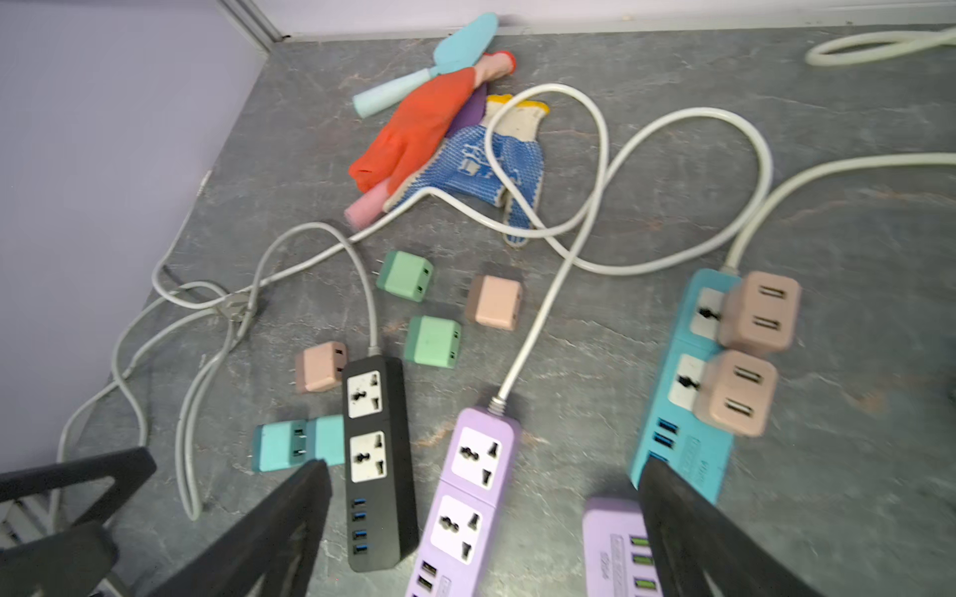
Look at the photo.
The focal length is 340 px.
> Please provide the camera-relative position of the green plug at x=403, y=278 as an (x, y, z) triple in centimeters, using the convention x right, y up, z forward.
[-7.9, 0.8, 33.7]
